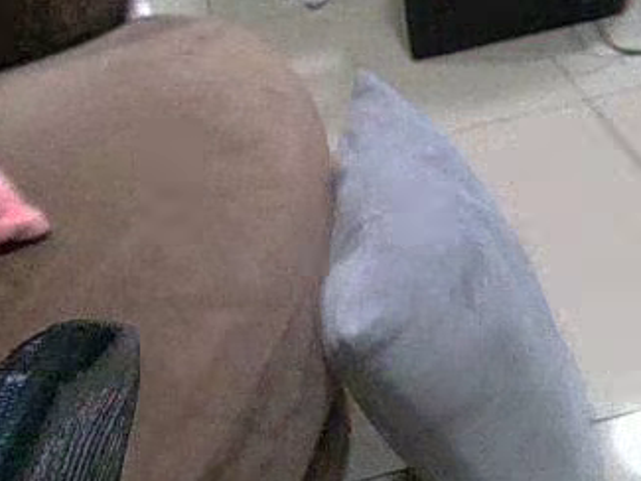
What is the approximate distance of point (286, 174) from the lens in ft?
1.84

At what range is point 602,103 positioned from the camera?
116.6cm

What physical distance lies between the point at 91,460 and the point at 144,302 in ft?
1.30

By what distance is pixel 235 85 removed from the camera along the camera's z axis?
0.65 m

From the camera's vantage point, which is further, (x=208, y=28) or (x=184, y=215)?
(x=208, y=28)

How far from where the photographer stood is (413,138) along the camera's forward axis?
56.3cm

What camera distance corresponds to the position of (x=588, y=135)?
3.661 feet

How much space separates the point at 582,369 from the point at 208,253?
19.35 inches

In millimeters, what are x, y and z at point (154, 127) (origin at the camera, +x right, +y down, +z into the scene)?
(-122, -83, 603)

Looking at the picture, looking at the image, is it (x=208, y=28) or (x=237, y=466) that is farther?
(x=208, y=28)

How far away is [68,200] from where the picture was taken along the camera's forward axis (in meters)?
0.54

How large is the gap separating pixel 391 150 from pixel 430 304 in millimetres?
128

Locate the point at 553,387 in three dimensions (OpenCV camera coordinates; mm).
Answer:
(173, 109, 591)

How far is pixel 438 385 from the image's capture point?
48.9cm

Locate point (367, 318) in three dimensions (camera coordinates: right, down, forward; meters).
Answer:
(0.027, 0.044, 0.452)

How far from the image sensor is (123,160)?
1.877ft

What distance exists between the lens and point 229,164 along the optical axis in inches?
22.04

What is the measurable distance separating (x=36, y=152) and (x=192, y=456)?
0.28 metres

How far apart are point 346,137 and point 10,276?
254 mm

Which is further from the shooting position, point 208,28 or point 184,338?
point 208,28

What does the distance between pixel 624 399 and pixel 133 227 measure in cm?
53.5
